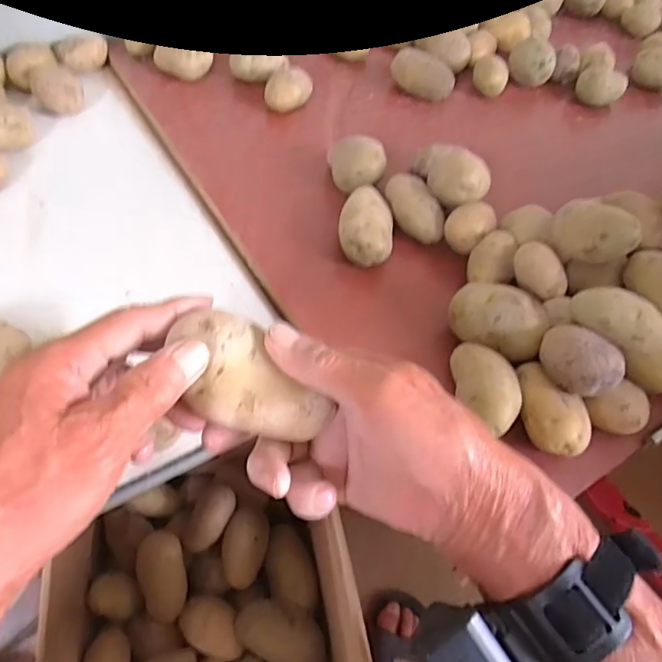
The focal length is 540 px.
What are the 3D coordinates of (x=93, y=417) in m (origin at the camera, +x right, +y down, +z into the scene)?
(-0.098, 0.036, 0.223)

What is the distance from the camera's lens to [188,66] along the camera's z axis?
0.673 meters

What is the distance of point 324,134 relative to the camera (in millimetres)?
672

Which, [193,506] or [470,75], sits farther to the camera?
[470,75]

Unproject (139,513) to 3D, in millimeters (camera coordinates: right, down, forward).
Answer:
(-225, 215, 637)

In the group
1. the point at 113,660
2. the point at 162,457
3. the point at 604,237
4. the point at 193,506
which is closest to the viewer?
the point at 162,457

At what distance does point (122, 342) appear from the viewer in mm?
258

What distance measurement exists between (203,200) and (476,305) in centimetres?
31.0

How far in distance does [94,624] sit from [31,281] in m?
0.384

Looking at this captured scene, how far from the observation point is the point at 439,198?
0.561 m

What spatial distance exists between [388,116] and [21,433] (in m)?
0.608

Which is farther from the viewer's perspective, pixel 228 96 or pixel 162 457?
pixel 228 96

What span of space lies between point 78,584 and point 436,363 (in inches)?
17.54

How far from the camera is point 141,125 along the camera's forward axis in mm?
650

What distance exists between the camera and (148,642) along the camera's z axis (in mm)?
585

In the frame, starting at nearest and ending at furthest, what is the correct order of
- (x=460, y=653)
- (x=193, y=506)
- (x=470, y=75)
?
(x=460, y=653), (x=193, y=506), (x=470, y=75)

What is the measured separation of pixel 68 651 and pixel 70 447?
435 millimetres

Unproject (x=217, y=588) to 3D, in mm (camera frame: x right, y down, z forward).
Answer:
(-129, 292, 614)

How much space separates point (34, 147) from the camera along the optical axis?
24.18 inches

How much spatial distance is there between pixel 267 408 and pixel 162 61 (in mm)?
575

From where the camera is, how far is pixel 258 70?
683 millimetres

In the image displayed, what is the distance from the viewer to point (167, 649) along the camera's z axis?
58.5 cm

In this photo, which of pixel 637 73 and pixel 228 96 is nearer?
pixel 228 96
